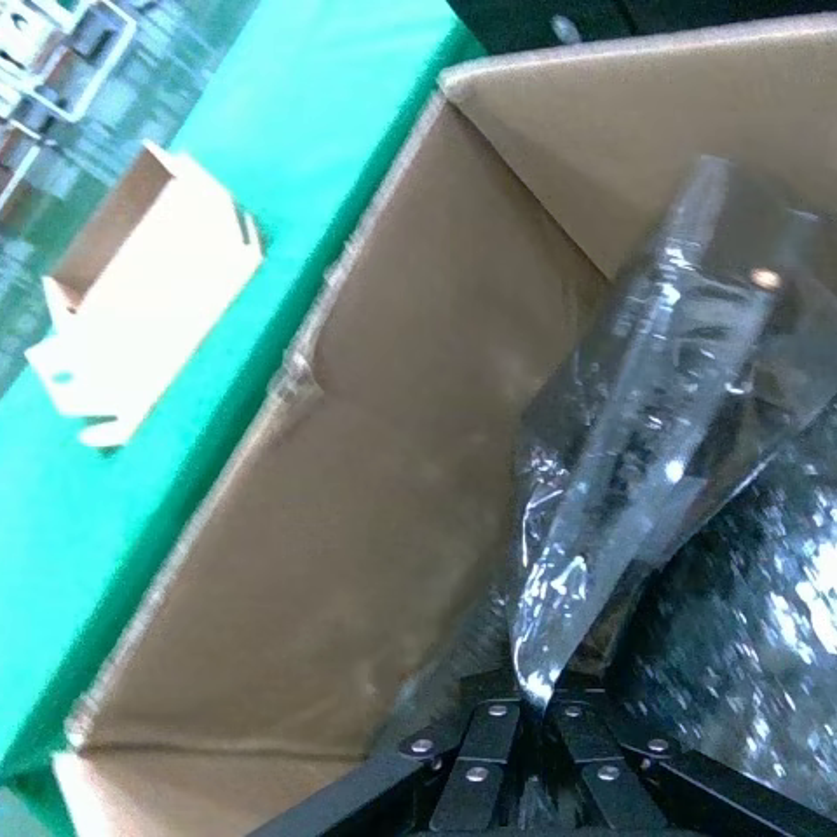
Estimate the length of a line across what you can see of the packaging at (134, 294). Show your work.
True size ≈ 29.4 cm
Edge pixels: (53, 403), (217, 183)
Apparent size = √((217 - 53)² + (403 - 183)²) = 274 px
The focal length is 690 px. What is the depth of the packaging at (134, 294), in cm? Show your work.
Depth = focal length · true size / apparent size = 690 · 29.4 / 274 = 74.0 cm
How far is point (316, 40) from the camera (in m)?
0.846
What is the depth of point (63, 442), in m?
0.796
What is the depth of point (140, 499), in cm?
62.5
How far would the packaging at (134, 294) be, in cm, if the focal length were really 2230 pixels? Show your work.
Depth = focal length · true size / apparent size = 2230 · 29.4 / 274 = 239.3 cm
